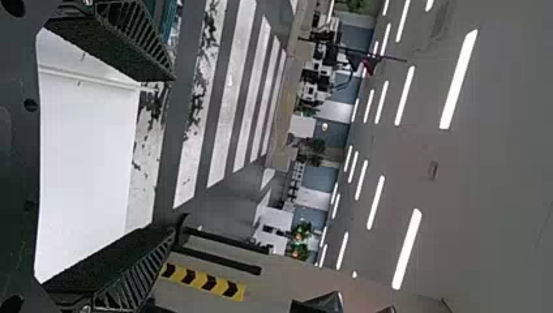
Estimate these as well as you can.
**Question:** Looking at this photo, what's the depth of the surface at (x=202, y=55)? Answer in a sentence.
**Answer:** The surface at (x=202, y=55) sits 238.5 cm from the camera.

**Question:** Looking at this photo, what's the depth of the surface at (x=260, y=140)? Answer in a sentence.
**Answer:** The surface at (x=260, y=140) sits 550.0 cm from the camera.

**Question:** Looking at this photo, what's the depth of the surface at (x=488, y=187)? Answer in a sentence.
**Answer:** The surface at (x=488, y=187) sits 254.4 cm from the camera.

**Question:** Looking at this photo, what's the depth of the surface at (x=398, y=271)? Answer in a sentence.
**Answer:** The surface at (x=398, y=271) sits 405.9 cm from the camera.

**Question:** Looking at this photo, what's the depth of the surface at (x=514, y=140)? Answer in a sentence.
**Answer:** The surface at (x=514, y=140) sits 236.0 cm from the camera.

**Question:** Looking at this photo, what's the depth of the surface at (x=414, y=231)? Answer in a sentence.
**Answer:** The surface at (x=414, y=231) sits 388.4 cm from the camera.

